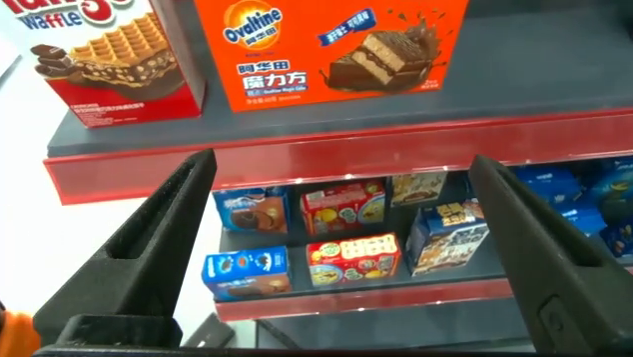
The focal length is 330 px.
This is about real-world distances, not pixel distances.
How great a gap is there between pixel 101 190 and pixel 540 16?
1.478 ft

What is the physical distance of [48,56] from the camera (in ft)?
0.72

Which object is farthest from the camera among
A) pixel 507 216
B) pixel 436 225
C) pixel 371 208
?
pixel 371 208

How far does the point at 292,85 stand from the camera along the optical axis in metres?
0.25

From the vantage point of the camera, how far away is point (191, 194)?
0.10 m

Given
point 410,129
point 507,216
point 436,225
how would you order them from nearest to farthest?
point 507,216 → point 410,129 → point 436,225

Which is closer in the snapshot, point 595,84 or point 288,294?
point 595,84

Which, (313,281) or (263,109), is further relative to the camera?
(313,281)

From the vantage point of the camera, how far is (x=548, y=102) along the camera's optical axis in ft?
0.86

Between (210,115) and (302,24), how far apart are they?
0.10 metres

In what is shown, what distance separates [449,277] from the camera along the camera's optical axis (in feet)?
1.85

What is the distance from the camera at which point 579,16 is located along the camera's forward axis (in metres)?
0.34

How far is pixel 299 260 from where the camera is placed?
1.923ft

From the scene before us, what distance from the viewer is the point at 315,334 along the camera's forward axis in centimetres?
89.6

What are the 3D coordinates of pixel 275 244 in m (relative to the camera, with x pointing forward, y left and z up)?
(0.637, 0.080, -0.127)

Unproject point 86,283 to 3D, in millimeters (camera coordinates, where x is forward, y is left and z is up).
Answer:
(73, 51, -23)

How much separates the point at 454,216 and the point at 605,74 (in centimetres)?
24.9

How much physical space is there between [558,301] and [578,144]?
259mm

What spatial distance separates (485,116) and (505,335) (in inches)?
33.06

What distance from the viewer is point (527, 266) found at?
9.1cm

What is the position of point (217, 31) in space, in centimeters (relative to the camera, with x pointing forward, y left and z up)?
(21.3, 6.4, 9.4)

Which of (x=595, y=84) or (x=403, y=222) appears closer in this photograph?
(x=595, y=84)

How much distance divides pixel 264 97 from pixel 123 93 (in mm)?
104
